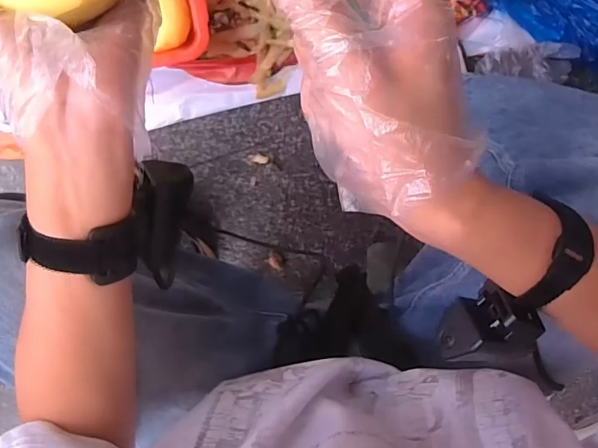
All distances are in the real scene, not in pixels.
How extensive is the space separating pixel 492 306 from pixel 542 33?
64.6 cm

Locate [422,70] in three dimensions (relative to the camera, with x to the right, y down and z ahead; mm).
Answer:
(51, -61, 187)

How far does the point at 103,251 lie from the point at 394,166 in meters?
0.160

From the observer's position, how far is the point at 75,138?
8.76 inches

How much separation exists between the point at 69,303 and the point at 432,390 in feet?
0.885

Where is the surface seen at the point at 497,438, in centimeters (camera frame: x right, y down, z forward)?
(12.3, 13.1, 26.2)

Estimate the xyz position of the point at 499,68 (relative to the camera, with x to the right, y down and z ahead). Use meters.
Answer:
(0.327, -0.242, 0.711)

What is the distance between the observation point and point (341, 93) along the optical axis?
184 millimetres

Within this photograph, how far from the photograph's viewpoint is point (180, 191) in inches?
11.82

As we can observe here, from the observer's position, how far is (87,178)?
23.0cm

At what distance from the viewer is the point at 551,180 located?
327mm

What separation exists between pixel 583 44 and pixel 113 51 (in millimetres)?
768

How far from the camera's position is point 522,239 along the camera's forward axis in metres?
0.217

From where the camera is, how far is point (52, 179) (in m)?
0.229

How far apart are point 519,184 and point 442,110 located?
194 millimetres

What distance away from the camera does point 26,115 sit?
8.43 inches

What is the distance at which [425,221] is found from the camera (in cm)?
20.9
